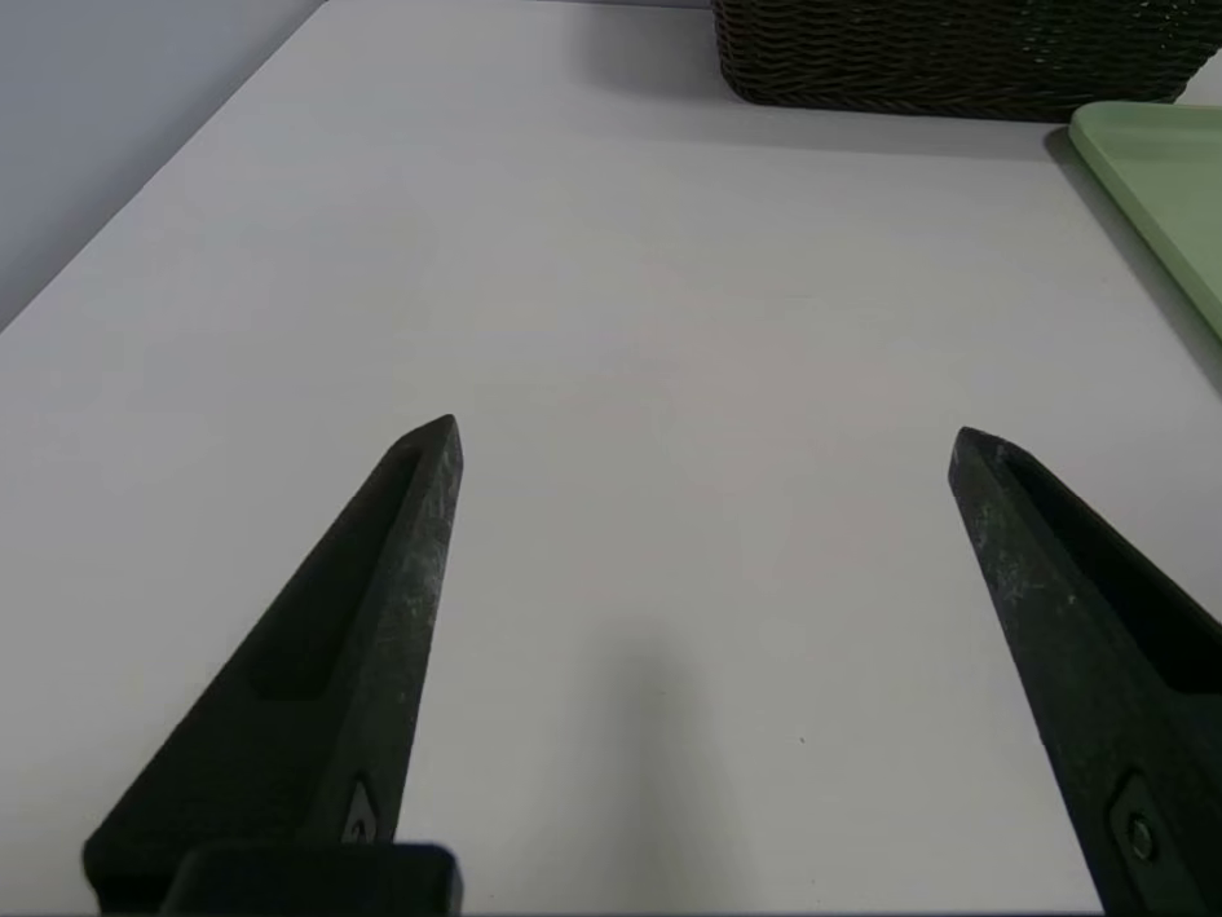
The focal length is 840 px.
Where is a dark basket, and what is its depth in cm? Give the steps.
Pixel: (1010, 60)
Edges: (720, 60), (1205, 60)
Size in pixels = 1205 - 720 = 485 px
True size ≈ 23.6 cm
Depth = focal length · true size / size in pixels = 840 · 23.6 / 485 = 40.9 cm
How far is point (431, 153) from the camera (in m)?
0.390
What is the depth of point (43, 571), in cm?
21.4
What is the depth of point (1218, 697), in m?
0.075
